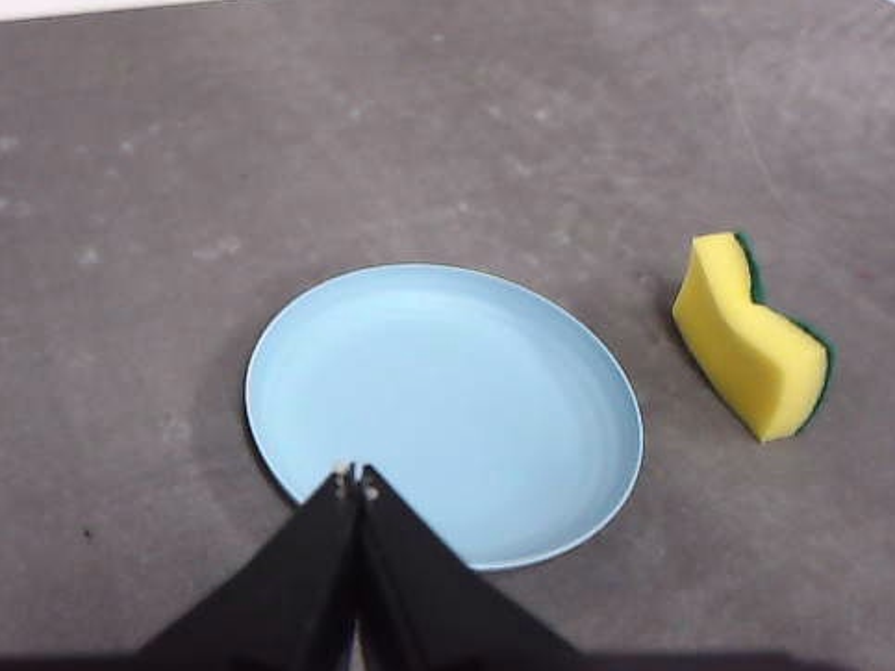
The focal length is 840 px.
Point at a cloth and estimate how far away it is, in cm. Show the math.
Position in the image: (749, 341)
Opposite edges: (687, 262), (810, 417)
Apparent span = sqrt((810 - 687)^2 + (417 - 262)^2) = 198 px
Real span ≈ 10.5 cm
Distance = focal length * real span / apparent span = 840 * 10.5 / 198 = 44.5 cm
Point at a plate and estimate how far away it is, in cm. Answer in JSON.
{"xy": [443, 410], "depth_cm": 44.6}
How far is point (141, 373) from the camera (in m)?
0.451
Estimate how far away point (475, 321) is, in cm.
49.5
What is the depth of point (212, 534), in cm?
38.4
